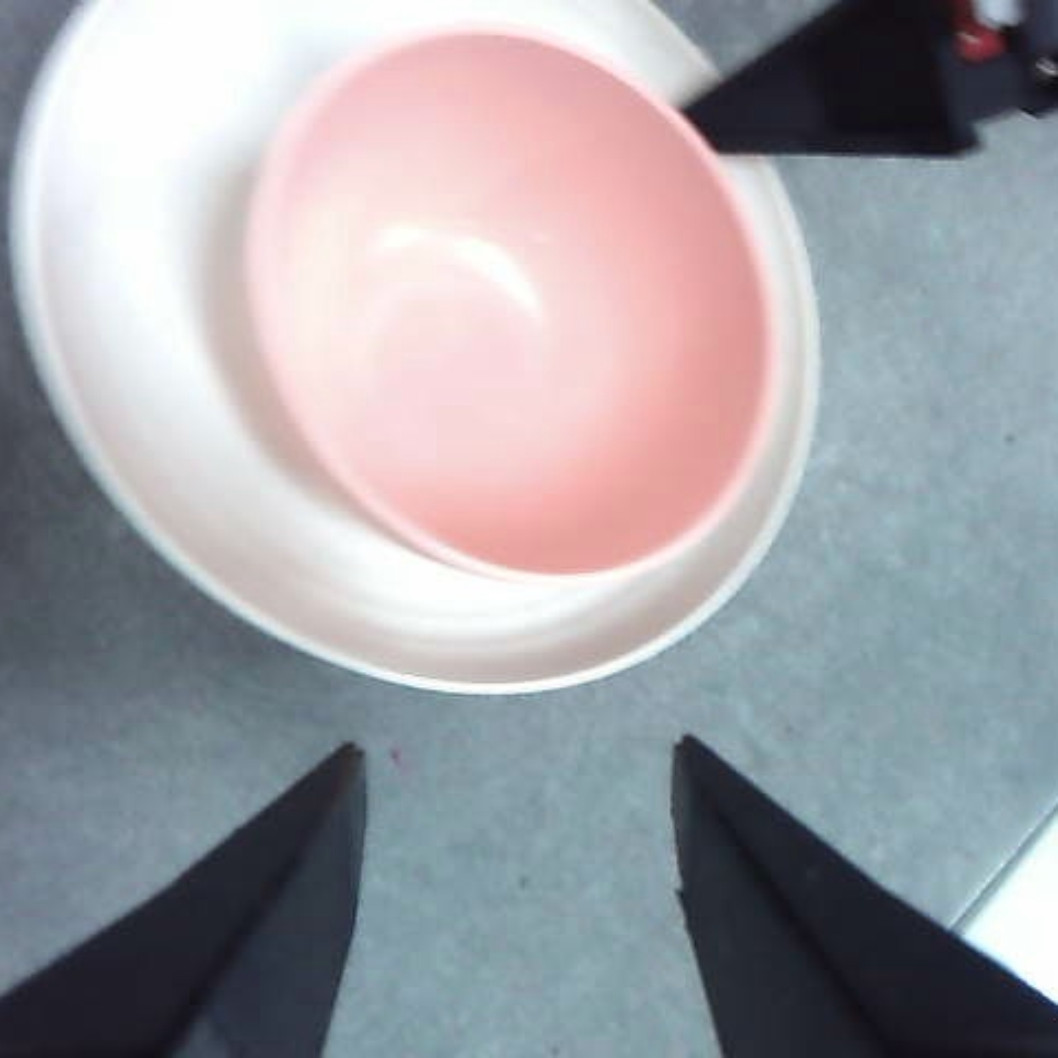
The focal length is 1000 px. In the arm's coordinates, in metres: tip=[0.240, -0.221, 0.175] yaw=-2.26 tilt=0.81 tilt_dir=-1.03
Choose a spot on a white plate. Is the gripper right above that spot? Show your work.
White plate: pixel (162, 98)
Spot straight below the gripper: (333, 864)
Gap right in the image ≈ -0.064 m
Gap up in the image ≈ 0.174 m
Image right, in the arm's axes = (cos(yaw), sin(yaw)) = (cos(-2.26), sin(-2.26)) = (-0.636, -0.772)
Image up, in the arm's axes = (-sin(yaw), cos(yaw)) = (0.772, -0.636)
Move = gap right · image right + gap up · image up = -0.064 · (-0.636, -0.772) + 0.174 · (0.772, -0.636) = (0.175, -0.061) m
Goal = tip + move = (0.240, -0.221) + (0.175, -0.061) = (0.415, -0.282) m
Length of the move = √(0.175² + (-0.061)²) = 0.185 m
Lined up (within 0.02 m)? 0.185 ≥ 0.02, so no
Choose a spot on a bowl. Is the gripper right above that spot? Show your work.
Bowl: pixel (510, 298)
Spot straight below the gripper: (333, 864)
Gap right in the image ≈ 0.033 m
Gap up in the image ≈ 0.153 m
Image right, in the arm's axes = (cos(yaw), sin(yaw)) = (cos(-2.26), sin(-2.26)) = (-0.636, -0.772)
Image up, in the arm's axes = (-sin(yaw), cos(yaw)) = (0.772, -0.636)
Move = gap right · image right + gap up · image up = 0.033 · (-0.636, -0.772) + 0.153 · (0.772, -0.636) = (0.097, -0.123) m
Goal = tip + move = (0.240, -0.221) + (0.097, -0.123) = (0.337, -0.344) m
Length of the move = √(0.097² + (-0.123)²) = 0.157 m
Lined up (within 0.02 m)? 0.157 ≥ 0.02, so no
